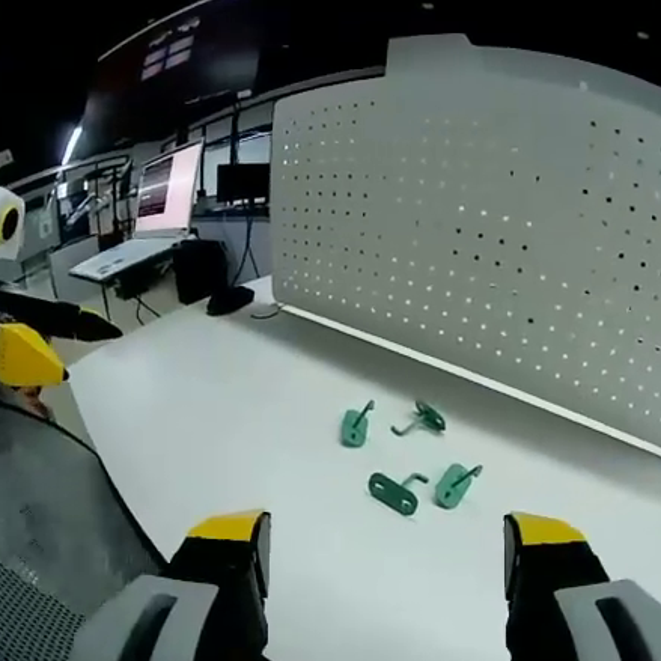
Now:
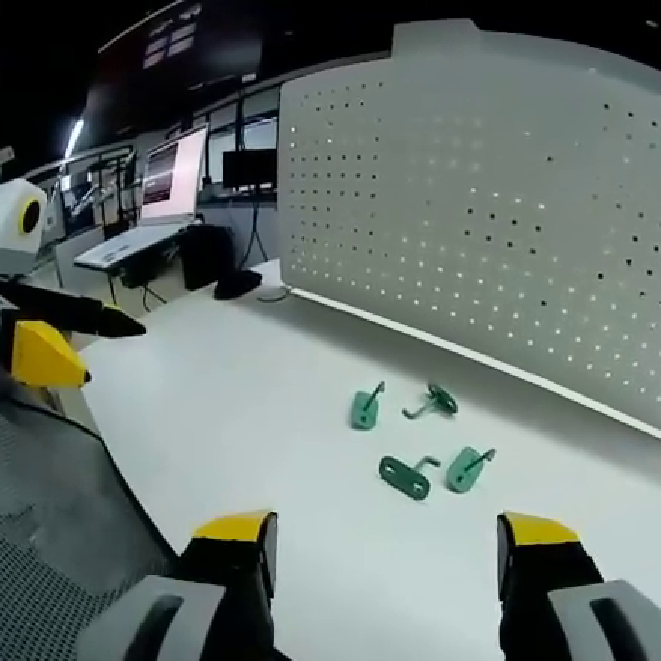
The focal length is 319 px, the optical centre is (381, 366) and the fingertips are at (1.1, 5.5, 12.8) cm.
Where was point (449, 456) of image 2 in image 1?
[437, 473]
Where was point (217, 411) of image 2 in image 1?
[209, 426]
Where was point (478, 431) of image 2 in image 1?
[465, 448]
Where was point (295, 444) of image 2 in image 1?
[286, 461]
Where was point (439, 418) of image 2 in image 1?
[428, 435]
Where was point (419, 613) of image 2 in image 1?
[408, 625]
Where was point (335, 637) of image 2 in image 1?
[328, 648]
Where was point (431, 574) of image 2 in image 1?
[419, 587]
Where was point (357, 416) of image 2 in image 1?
[347, 433]
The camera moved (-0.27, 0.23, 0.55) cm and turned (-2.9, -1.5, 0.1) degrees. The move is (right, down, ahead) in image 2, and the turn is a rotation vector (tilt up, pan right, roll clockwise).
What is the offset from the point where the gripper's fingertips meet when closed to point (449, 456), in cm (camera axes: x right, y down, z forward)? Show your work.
Same point in image 1: (437, 473)
Lens distortion: small
With the camera's turn undone = (437, 473) rotated by (2.9, 1.5, -0.1) degrees = (445, 456)
Disparity in x = 445 - 449 = -4 px, too small to triangulate
Depth by eye: about 26.7 cm
Right of the camera: about 5.9 cm
Down from the camera: about 7.9 cm
Offset = (right, down, depth) - fingertips = (5.9, 7.9, 26.7) - (1.1, 5.5, 12.8) = (4.8, 2.4, 13.9) cm
If I closed now, would that point be between the fingertips? no
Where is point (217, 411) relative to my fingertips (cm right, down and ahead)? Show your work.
Same point in image 1: (209, 426)
Lens distortion: too large to triangulate
Depth by eye: about 29.1 cm
Right of the camera: about -16.7 cm
Down from the camera: about 4.6 cm
Offset = (right, down, depth) - fingertips = (-16.7, 4.6, 29.1) - (1.1, 5.5, 12.8) = (-17.8, -0.9, 16.3) cm
If I closed now, would that point be between the fingertips? no
